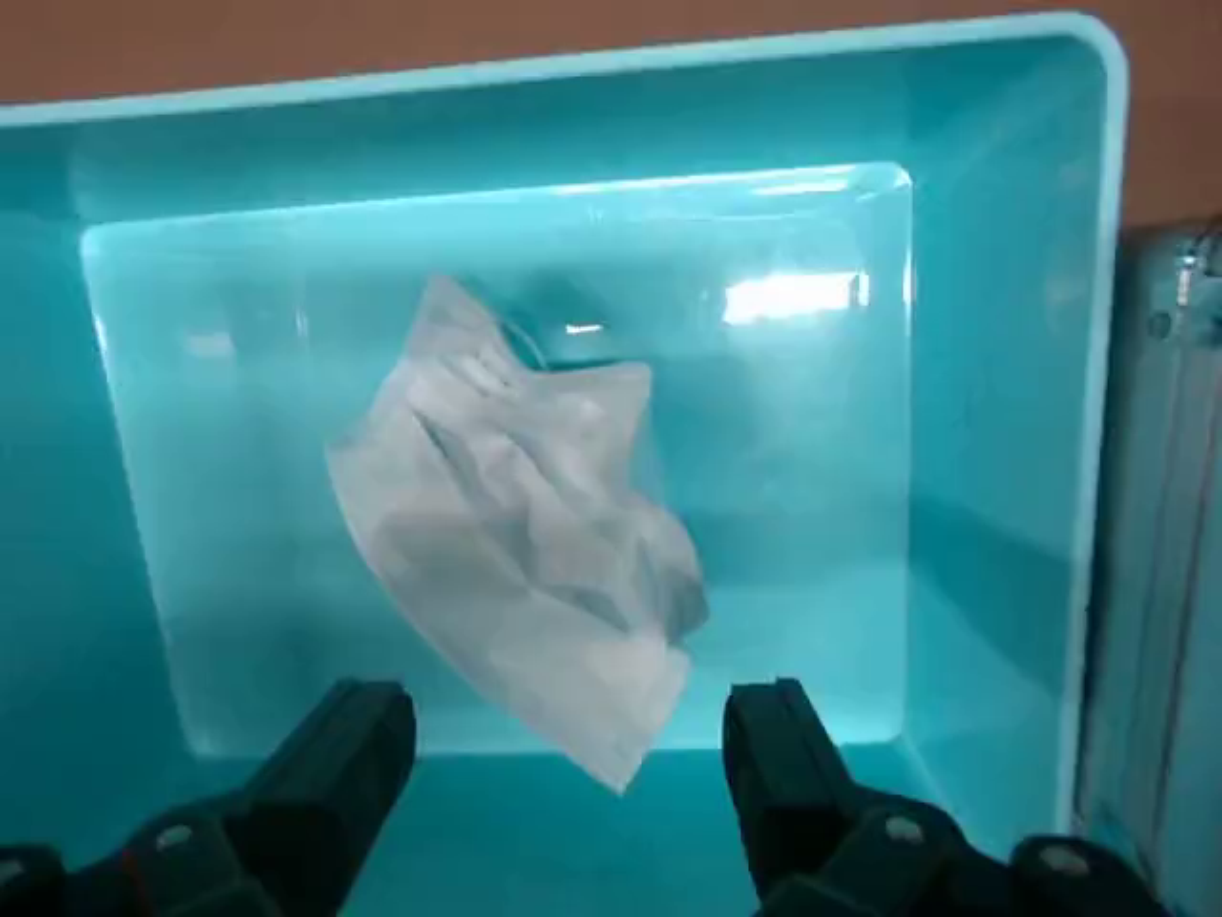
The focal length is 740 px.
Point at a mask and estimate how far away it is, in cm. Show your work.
Position in the image: (526, 547)
Edge pixels: (361, 422), (703, 621)
Apparent span = √((703 − 361)² + (621 − 422)²) = 396 px
Physical span ≈ 14.0 cm
Depth = focal length × physical span / apparent span = 740 × 14.0 / 396 = 26.2 cm
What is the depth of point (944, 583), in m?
0.245
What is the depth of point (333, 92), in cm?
16.0
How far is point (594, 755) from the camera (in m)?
0.226
